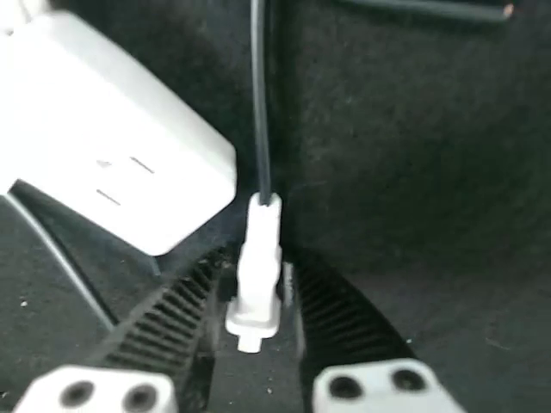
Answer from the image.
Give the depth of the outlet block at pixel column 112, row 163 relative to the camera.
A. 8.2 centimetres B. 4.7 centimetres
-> A
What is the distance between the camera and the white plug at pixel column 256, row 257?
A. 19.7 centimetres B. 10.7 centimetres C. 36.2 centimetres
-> B
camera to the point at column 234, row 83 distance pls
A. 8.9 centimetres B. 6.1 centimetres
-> A
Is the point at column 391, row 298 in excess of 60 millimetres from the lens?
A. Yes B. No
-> A
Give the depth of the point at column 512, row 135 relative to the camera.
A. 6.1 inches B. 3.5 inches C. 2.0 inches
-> B
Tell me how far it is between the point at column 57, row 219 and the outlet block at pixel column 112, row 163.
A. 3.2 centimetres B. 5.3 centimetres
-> B
